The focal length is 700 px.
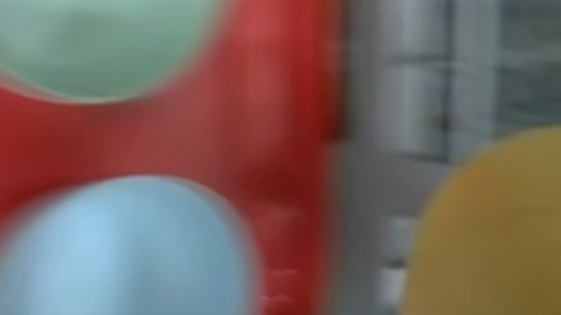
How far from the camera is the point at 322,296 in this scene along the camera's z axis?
1.353ft

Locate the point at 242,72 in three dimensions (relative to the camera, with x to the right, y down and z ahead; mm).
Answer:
(-18, -43, 366)

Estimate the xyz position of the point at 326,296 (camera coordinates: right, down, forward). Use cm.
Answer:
(2.9, 8.4, 42.1)

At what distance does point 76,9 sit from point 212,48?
0.068 metres

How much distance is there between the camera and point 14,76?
0.963 feet

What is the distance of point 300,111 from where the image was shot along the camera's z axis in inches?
15.46

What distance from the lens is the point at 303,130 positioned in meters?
0.396

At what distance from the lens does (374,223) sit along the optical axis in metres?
0.390

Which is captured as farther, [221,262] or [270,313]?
[270,313]

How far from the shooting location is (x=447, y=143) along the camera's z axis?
1.164 feet

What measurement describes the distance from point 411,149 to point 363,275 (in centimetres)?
8.3

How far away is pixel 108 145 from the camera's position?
0.327m

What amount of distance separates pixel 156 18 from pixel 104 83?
0.133 feet

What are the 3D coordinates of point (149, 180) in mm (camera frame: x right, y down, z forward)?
(-57, 11, 327)

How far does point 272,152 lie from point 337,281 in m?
0.091

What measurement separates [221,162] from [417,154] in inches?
4.01

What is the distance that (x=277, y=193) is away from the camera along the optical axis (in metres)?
0.392

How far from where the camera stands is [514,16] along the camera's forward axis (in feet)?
1.386

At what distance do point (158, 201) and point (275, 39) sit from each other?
10.8 centimetres
